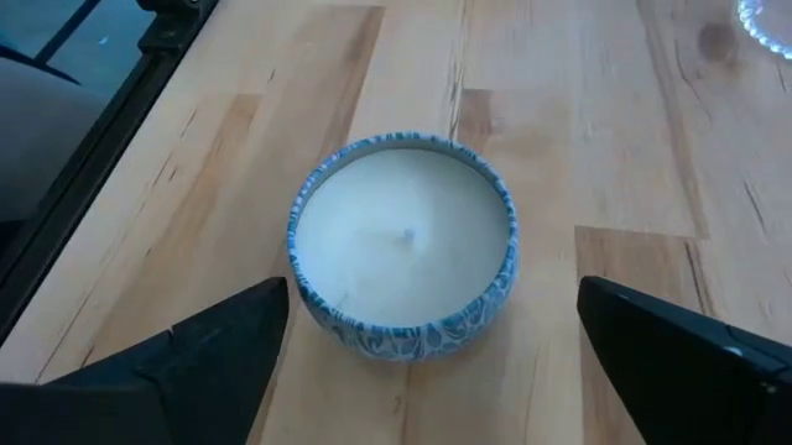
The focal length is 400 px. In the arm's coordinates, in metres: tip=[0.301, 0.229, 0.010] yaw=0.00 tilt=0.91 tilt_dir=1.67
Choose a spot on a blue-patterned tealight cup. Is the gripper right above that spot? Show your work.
Blue-patterned tealight cup: at (391, 340)
Where the gripper would land: (441, 291)
Error right in the picture ≈ -0.012 m
Error up in the picture ≈ -0.017 m
Picture right, in the arm's axes = (cos(yaw), sin(yaw)) = (cos(0.00), sin(0.00)) = (1.000, 0.000)
Picture up, in the arm's axes = (-sin(yaw), cos(yaw)) = (0.000, 1.000)
Move = error right * picture right + error up * picture up = -0.012 * (1.000, 0.000) + (-0.017) * (0.000, 1.000) = (-0.012, -0.017) m
Target = tip + move = (0.301, 0.229) + (-0.012, -0.017) = (0.289, 0.212) m
Length of the move = sqrt((-0.012)^2 + (-0.017)^2) = 0.021 m
Lined up (within 0.02 m)? 0.021 >= 0.02, so no
